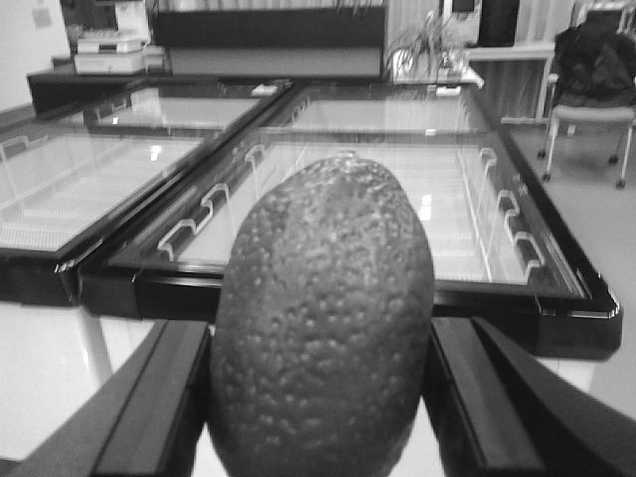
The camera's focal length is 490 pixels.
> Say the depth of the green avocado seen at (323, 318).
About 10.1 centimetres from the camera.
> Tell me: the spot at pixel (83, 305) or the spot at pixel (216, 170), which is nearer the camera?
Looks like the spot at pixel (83, 305).
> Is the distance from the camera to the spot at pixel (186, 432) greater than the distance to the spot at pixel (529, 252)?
Nope
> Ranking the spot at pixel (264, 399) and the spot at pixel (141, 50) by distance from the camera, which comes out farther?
The spot at pixel (141, 50) is more distant.
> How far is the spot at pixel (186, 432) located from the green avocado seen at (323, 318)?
Looks like 3.3 centimetres.
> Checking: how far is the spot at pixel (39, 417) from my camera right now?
Depth: 100.6 centimetres.
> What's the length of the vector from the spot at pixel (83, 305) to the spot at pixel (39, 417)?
I'd say 32.3 centimetres.
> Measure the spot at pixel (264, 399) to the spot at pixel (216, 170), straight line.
It comes to 119.8 centimetres.
